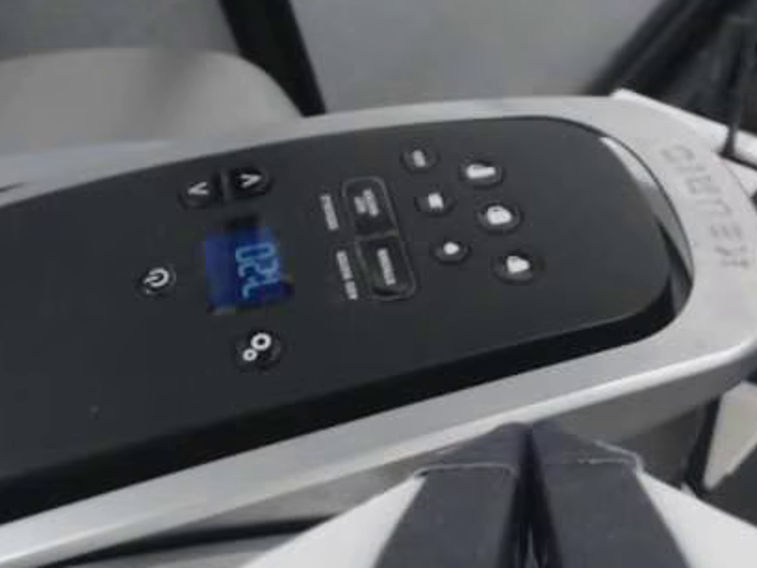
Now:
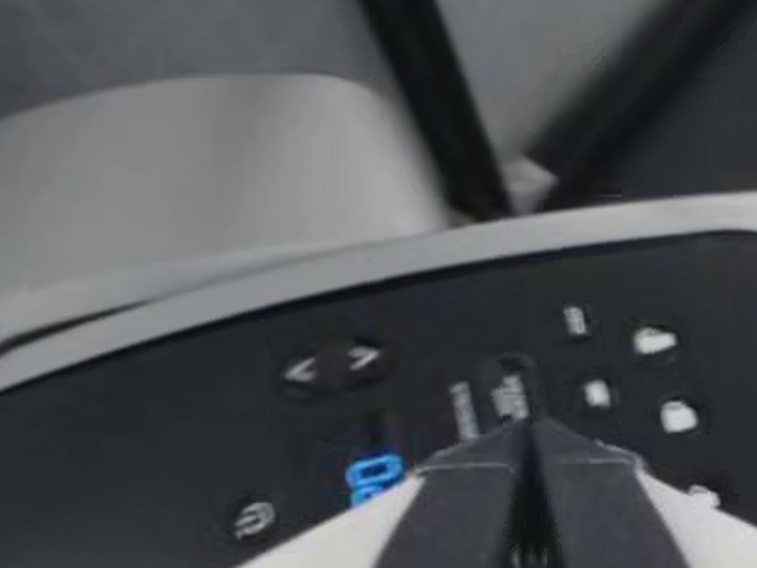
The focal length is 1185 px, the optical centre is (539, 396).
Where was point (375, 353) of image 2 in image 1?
[258, 177]
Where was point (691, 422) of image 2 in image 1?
[507, 218]
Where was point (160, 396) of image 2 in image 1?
[77, 212]
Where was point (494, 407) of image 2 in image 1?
[354, 208]
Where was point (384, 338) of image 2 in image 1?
[265, 169]
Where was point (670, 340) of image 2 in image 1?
[492, 171]
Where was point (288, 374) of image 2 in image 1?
[188, 191]
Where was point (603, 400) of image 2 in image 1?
[439, 204]
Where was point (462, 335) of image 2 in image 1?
[329, 168]
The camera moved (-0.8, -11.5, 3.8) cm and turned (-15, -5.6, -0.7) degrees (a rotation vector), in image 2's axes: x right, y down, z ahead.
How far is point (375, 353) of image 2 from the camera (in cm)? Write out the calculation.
In image 1: (258, 177)
Lens distortion: small
With the camera's turn undone = (258, 177) rotated by (15, 5.6, 0.7) degrees = (364, -164)
Shift in y = -164 - 353 = -517 px
Pixels from centre = -164 - 396 = -560 px
Depth = (focal length × move down - pixels from centre × move ahead) / shift = (1185 × (-11.5) - (-560) × 3.8) / (-517) = (-13627.5 - (-2128)) / (-517) = -11499.5 / (-517) = 22.2 cm
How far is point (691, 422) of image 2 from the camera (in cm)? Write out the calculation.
In image 1: (507, 218)
Lens distortion: small
With the camera's turn undone = (507, 218) rotated by (15, 5.6, 0.7) degrees = (630, -121)
Shift in y = -121 - 422 = -543 px
Pixels from centre = -121 - 396 = -517 px
Depth = (focal length × move down - pixels from centre × move ahead) / shift = (1185 × (-11.5) - (-517) × 3.8) / (-543) = (-13627.5 - (-1964.6)) / (-543) = -11662.9 / (-543) = 21.5 cm
